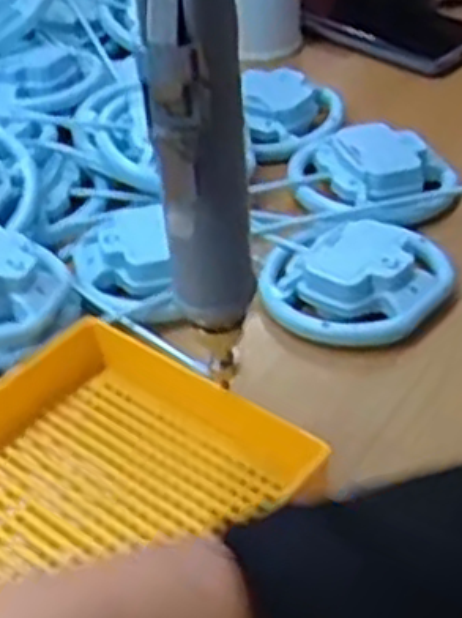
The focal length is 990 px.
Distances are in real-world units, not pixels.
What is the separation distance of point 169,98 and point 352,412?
0.889ft

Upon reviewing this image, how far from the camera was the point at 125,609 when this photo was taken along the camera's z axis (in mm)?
214

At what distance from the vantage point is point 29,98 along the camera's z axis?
0.694 m

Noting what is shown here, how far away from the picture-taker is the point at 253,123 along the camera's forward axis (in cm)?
71.4

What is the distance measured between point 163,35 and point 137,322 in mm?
267

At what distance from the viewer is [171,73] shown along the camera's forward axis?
12.23 inches

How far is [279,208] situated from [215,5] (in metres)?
0.334

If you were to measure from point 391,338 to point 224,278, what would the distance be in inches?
6.81

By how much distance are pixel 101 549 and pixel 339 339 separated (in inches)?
7.29

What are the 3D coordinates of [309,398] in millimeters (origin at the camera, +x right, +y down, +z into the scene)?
(43, 49, 545)

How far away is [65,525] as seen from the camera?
0.429 m

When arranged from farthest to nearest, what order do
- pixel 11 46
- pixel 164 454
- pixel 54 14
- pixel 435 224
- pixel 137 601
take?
pixel 54 14 → pixel 11 46 → pixel 435 224 → pixel 164 454 → pixel 137 601

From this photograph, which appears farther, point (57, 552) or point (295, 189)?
point (295, 189)

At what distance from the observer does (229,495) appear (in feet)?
1.447

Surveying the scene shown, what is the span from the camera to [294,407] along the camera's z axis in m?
0.550

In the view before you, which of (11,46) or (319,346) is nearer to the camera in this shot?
(319,346)

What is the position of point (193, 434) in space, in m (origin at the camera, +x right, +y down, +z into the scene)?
(-0.018, 0.060, 0.471)

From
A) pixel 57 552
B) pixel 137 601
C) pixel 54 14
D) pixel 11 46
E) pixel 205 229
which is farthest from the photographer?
pixel 54 14

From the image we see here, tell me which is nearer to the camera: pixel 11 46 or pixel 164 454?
pixel 164 454

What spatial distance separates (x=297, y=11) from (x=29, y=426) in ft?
1.683

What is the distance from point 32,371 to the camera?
477mm

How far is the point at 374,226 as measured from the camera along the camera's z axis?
0.600m

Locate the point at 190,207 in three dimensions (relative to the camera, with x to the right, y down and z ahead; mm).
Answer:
(-14, -35, 345)
